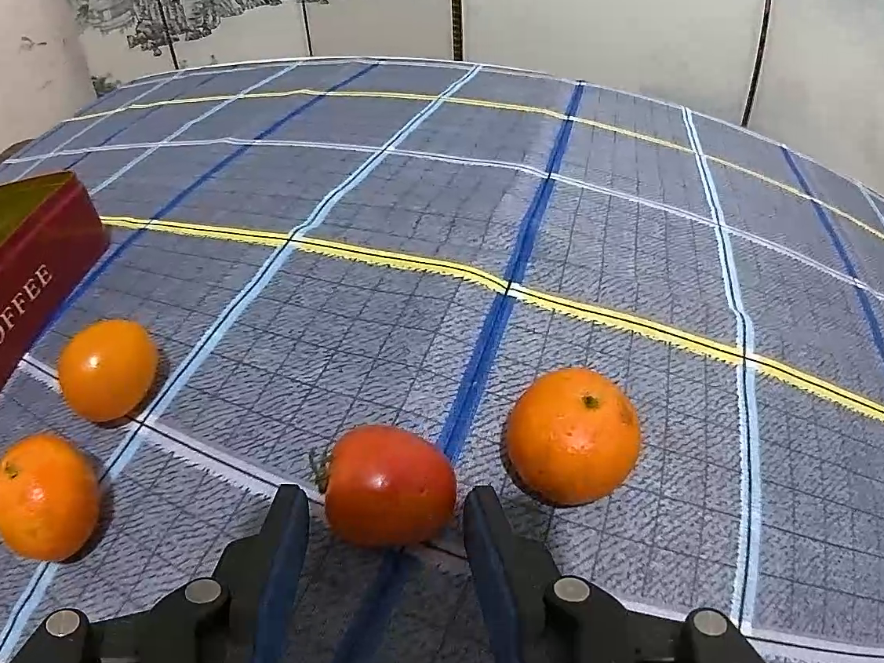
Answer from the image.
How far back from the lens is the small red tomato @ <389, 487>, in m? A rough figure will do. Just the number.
0.11
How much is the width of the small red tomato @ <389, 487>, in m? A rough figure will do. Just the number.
0.03
